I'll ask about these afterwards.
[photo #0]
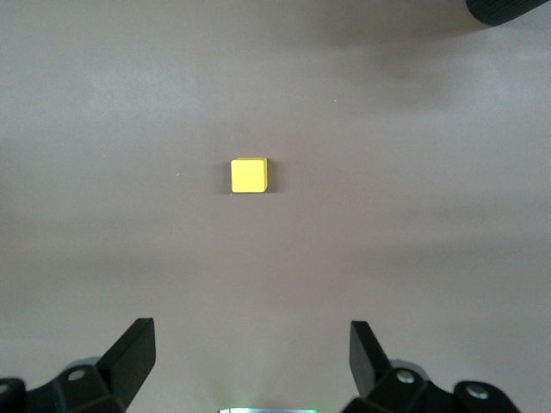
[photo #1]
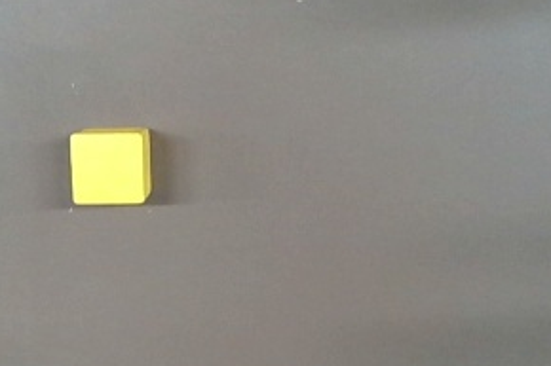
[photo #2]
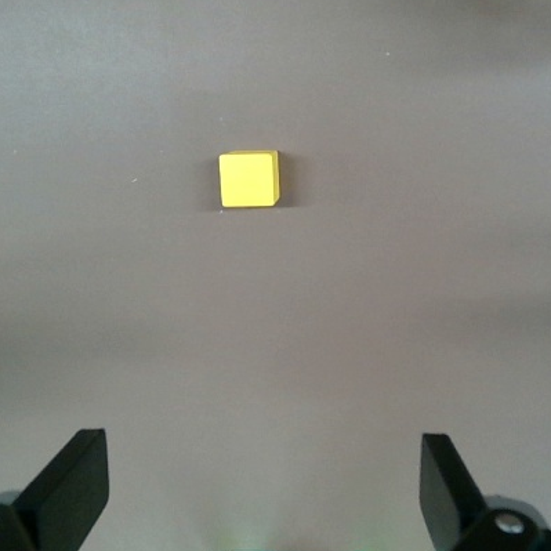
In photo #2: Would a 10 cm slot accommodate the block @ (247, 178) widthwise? Yes.
